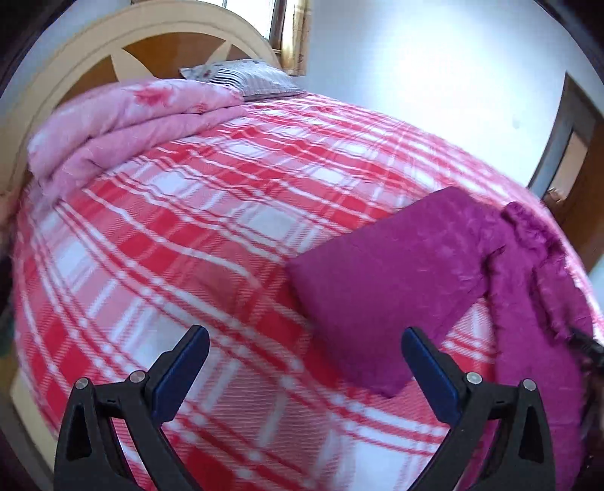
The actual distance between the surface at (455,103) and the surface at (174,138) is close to 229.4 centimeters.
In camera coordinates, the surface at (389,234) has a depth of 24.0 centimeters.
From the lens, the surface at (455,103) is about 142.5 centimeters away.
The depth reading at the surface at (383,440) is 11.4 centimeters.
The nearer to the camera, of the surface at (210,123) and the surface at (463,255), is the surface at (463,255).
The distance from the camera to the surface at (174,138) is 38.4 centimeters.
